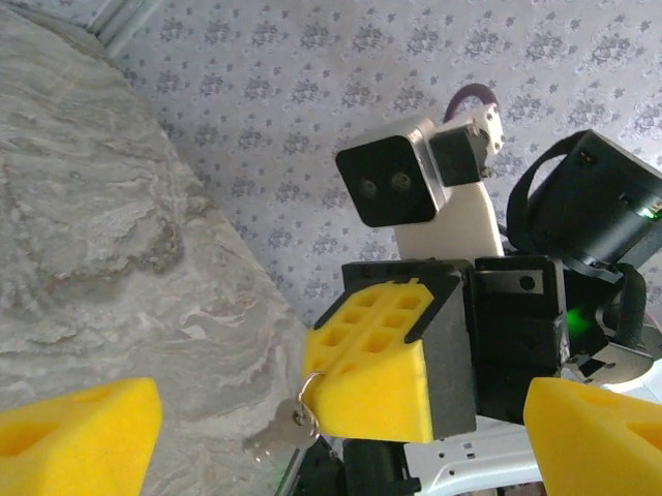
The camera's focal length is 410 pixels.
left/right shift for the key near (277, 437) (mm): left 21
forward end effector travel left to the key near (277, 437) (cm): 2.3
